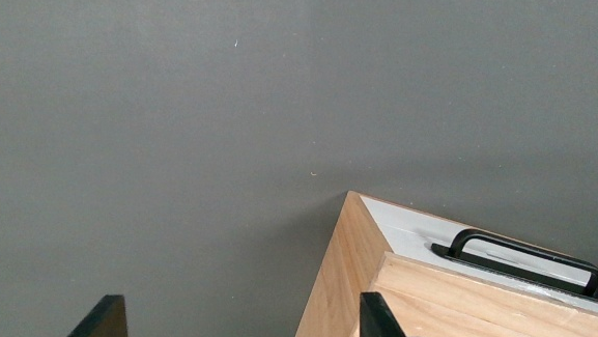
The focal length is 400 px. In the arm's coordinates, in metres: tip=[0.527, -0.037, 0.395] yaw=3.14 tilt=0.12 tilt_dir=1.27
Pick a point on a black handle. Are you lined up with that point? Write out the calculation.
Black handle: pixel (541, 254)
Going straight down, the gripper lands at: (272, 153)
Offset right in the image ≈ 0.282 m
Offset up in the image ≈ -0.084 m
Image right, in the arm's axes = (cos(yaw), sin(yaw)) = (cos(3.14), sin(3.14)) = (-1.000, 0.002)
Image up, in the arm's axes = (-sin(yaw), cos(yaw)) = (-0.002, -1.000)
Move = offset right × image right + offset up × image up = 0.282 × (-1.000, 0.002) + (-0.084) × (-0.002, -1.000) = (-0.282, 0.085) m
Target = tip + move = (0.527, -0.037) + (-0.282, 0.085) = (0.245, 0.048) m
Distance to move = √((-0.282)² + 0.085²) = 0.295 m
Lined up (within 0.02 m)? 0.295 ≥ 0.02, so no
